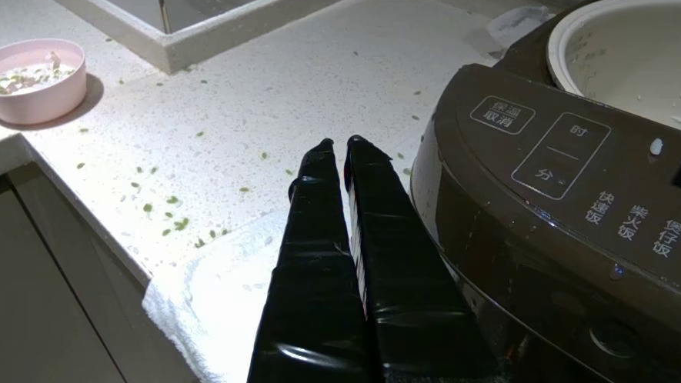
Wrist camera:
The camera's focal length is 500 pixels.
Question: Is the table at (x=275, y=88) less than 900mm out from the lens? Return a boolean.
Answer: true

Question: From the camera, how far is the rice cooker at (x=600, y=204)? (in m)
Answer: Roughly 0.181m.

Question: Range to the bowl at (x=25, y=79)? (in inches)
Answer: Depth: 20.5in.

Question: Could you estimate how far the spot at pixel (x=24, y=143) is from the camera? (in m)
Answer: Around 0.506m.

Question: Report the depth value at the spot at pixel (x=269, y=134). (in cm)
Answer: It's 51.1cm away.

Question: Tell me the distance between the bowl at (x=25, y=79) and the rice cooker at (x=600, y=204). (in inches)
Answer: About 22.4in, straight-line.

